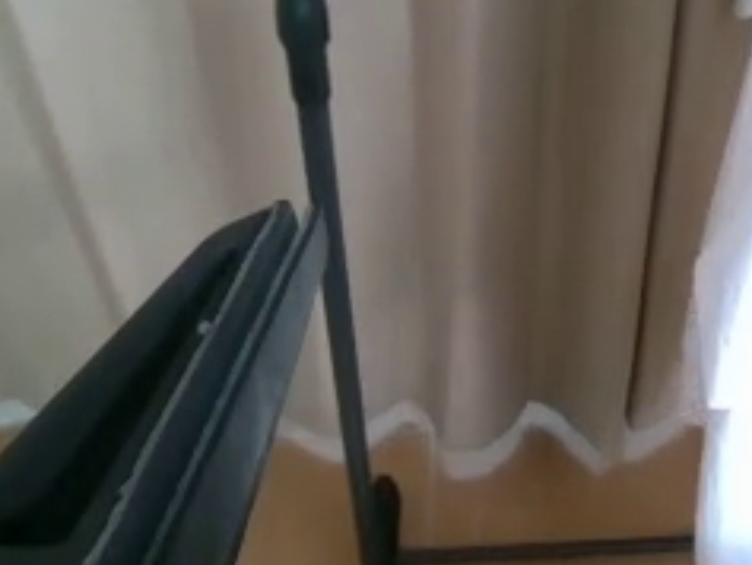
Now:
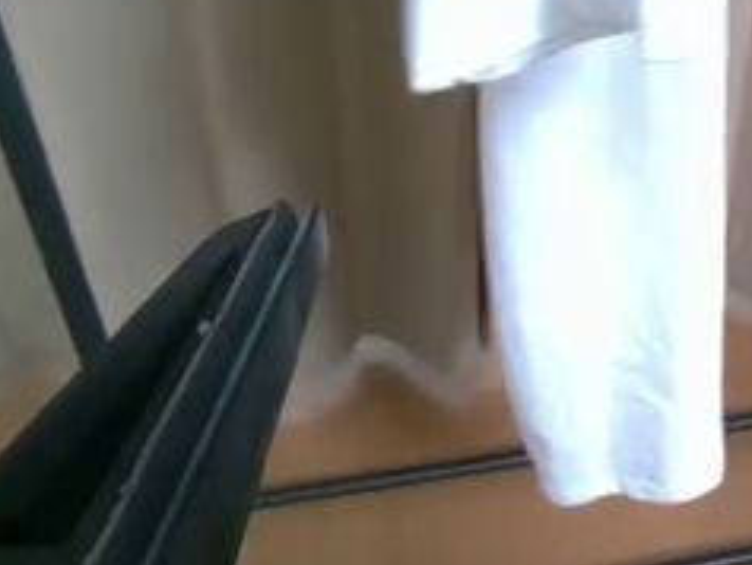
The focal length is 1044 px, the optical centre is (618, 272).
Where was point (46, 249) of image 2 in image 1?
[342, 387]
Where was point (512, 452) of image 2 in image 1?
[647, 538]
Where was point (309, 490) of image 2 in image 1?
[479, 552]
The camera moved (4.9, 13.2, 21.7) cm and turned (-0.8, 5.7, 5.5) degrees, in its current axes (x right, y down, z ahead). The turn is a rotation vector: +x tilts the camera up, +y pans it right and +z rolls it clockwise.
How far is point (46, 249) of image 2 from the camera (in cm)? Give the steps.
Same point in image 1: (342, 387)
Lens distortion: small
Without the rotation = (342, 387) rotated by (0.8, -5.7, -5.5) degrees = (240, 407)
Disparity in x = 240 - 46 = 194 px
Pixels from centre = 240 - 618 = -378 px
Depth = (focal length · move right - pixels from centre · move ahead) / disparity = (1044 · 4.9 - (-378) · 21.7) / 194 = (5115.6 - (-8202.6)) / 194 = 13318.2 / 194 = 68.7 cm
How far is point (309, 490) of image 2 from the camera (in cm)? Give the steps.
Same point in image 1: (479, 552)
Lens distortion: small
Without the rotation = (479, 552) rotated by (0.8, -5.7, -5.5) degrees = (400, 558)
Disparity in x = 400 - 309 = 91 px
Pixels from centre = 400 - 618 = -218 px
Depth = (focal length · move right - pixels from centre · move ahead) / disparity = (1044 · 4.9 - (-218) · 21.7) / 91 = (5115.6 - (-4730.6)) / 91 = 9846.2 / 91 = 108.2 cm
